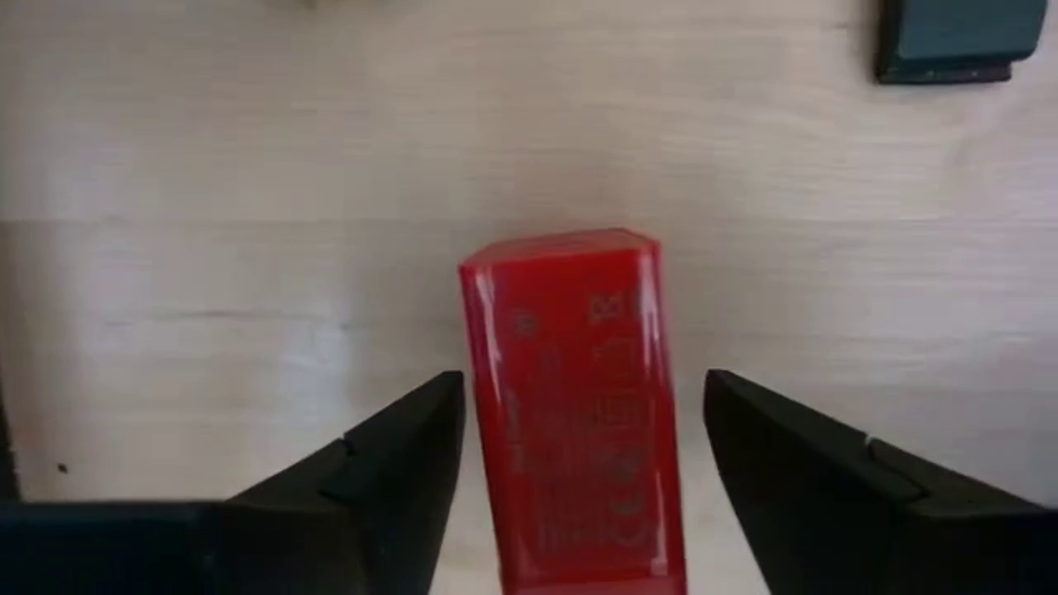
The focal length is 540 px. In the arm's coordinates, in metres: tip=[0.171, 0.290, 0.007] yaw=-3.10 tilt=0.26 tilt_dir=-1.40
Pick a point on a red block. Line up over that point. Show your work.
Red block: pixel (574, 405)
Going straight down, the gripper lands at: (583, 393)
Gap right in the image ≈ -0.004 m
Gap up in the image ≈ 0.009 m (measured in the arm's xy plane; from this camera angle, the point appears below the landing spot)
Image right, in the arm's axes = (cos(yaw), sin(yaw)) = (cos(-3.10), sin(-3.10)) = (-0.999, -0.042)
Image up, in the arm's axes = (-sin(yaw), cos(yaw)) = (0.042, -0.999)
Move = gap right * image right + gap up * image up = -0.004 * (-0.999, -0.042) + 0.009 * (0.042, -0.999) = (0.004, -0.009) m
Target = tip + move = (0.171, 0.290) + (0.004, -0.009) = (0.175, 0.281) m
Length of the move = sqrt(0.004^2 + (-0.009)^2) = 0.010 m
Lined up to begin with (within 0.02 m)? 0.010 < 0.02, so yes
